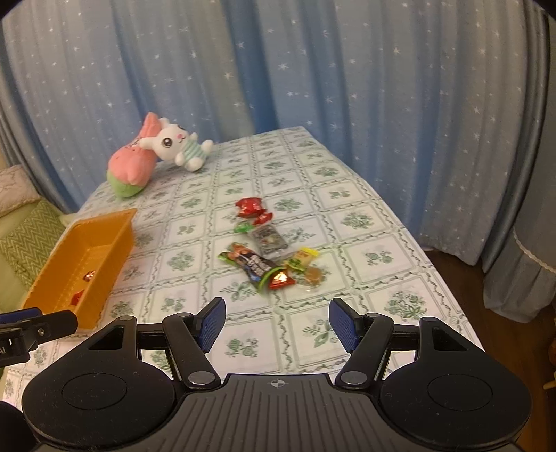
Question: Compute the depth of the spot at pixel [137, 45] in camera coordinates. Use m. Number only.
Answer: 0.64

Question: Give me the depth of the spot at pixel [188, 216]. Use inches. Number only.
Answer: 20

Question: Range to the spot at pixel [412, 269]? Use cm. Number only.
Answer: 32

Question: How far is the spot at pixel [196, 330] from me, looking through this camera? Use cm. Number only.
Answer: 9

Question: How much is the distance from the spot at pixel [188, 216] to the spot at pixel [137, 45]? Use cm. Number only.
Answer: 75

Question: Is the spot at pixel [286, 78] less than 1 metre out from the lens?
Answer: Yes

